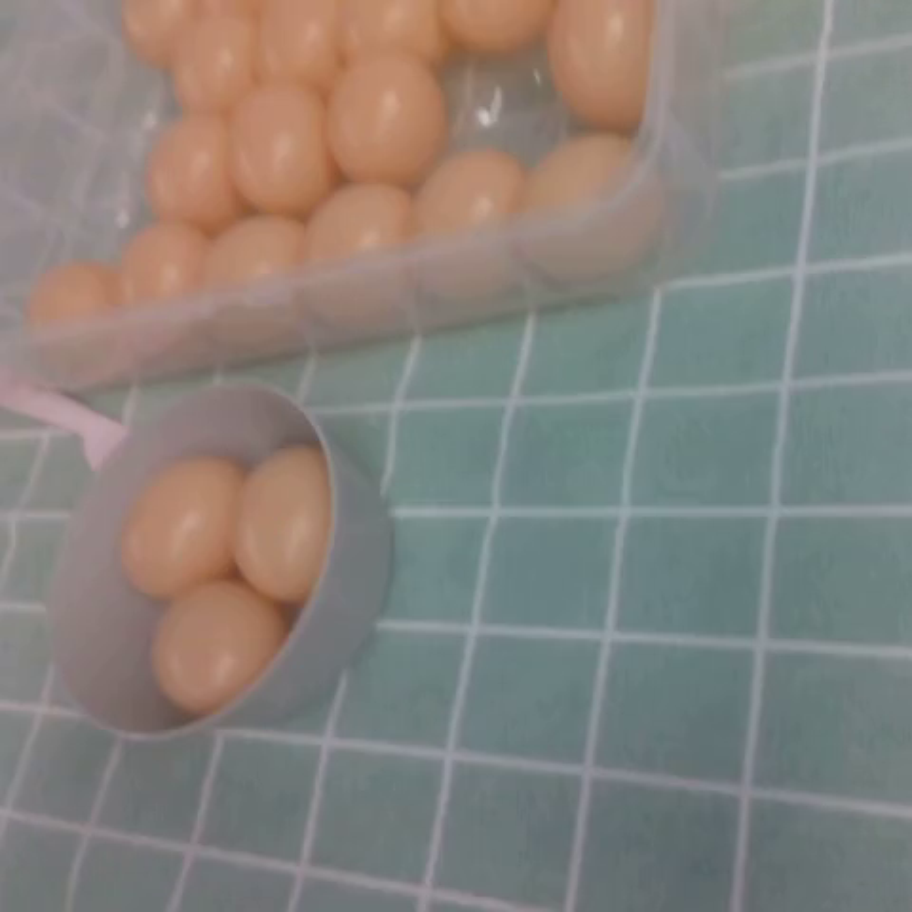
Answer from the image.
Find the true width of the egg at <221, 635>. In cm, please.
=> 4.1
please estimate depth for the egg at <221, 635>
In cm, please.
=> 36.1
